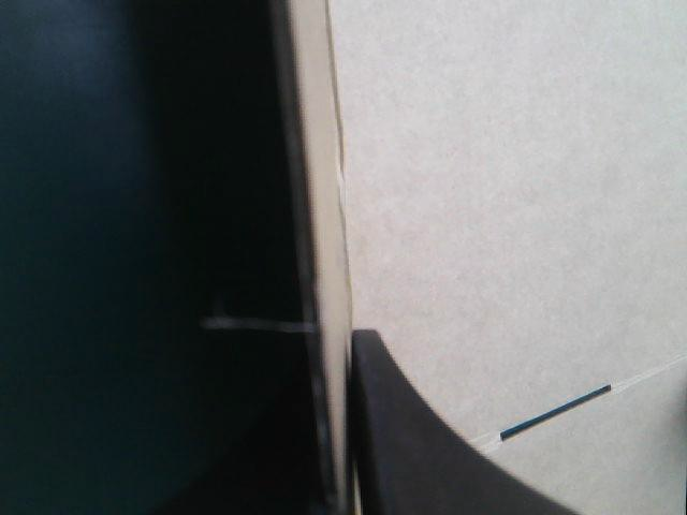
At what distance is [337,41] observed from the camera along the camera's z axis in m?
0.14

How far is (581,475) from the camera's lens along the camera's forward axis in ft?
0.76

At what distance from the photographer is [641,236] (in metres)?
0.21

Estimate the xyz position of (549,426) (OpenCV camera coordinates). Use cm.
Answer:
(8.4, 7.8, 21.5)

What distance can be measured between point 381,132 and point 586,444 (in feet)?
0.55

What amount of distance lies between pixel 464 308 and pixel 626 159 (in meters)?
0.09

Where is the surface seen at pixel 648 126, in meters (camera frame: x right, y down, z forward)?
(0.116, -0.039, 0.201)

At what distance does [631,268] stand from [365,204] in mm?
125

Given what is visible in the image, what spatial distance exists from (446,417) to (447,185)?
0.08 meters

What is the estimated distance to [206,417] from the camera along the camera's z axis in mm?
146

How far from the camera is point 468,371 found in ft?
0.62

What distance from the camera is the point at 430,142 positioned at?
163 mm

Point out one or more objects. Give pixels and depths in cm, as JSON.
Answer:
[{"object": "box floor", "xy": [515, 215], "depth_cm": 18.4}]

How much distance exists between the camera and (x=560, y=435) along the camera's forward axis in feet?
0.72

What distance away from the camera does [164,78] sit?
0.12 m

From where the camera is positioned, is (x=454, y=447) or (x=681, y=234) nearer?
(x=454, y=447)

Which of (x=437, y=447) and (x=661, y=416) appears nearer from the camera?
(x=437, y=447)

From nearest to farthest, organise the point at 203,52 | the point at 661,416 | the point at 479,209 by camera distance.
the point at 203,52 < the point at 479,209 < the point at 661,416
